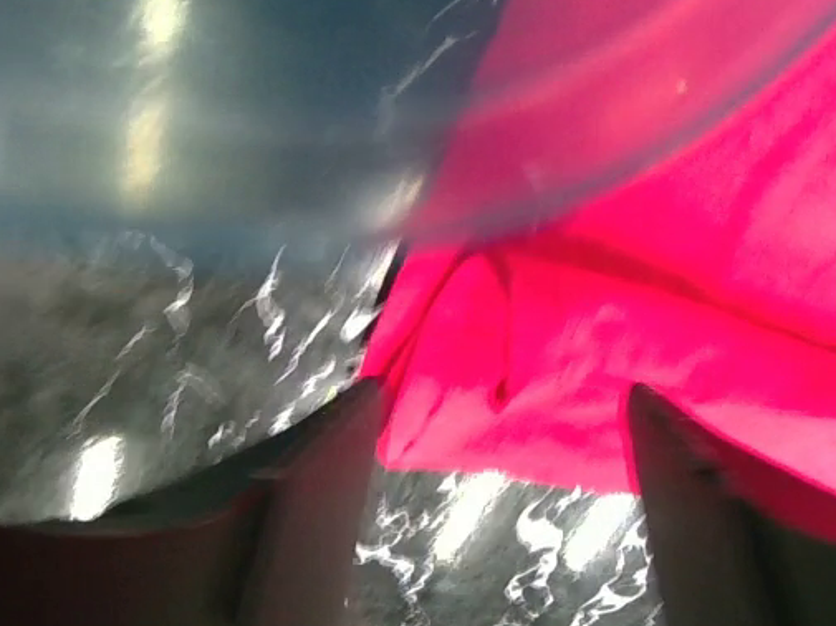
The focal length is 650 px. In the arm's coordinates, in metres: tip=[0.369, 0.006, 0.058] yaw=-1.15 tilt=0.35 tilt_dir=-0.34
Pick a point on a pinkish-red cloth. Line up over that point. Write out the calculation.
Pinkish-red cloth: pixel (820, 277)
Spot straight below the gripper: (472, 305)
Gap right in the image ≈ 0.112 m
Gap up in the image ≈ -0.006 m, after correcting for the viewing angle (in raw pixels, the point is above the landing spot)
Image right, in the arm's axes = (cos(yaw), sin(yaw)) = (cos(-1.15), sin(-1.15)) = (0.408, -0.913)
Image up, in the arm's axes = (-sin(yaw), cos(yaw)) = (0.913, 0.408)
Move = gap right × image right + gap up × image up = 0.112 × (0.408, -0.913) + (-0.006) × (0.913, 0.408) = (0.040, -0.105) m
Target = tip + move = (0.369, 0.006) + (0.040, -0.105) = (0.409, -0.099) m
Length of the move = √(0.040² + (-0.105)²) = 0.112 m
Already lined up (within 0.02 m)? 0.112 ≥ 0.02, so no
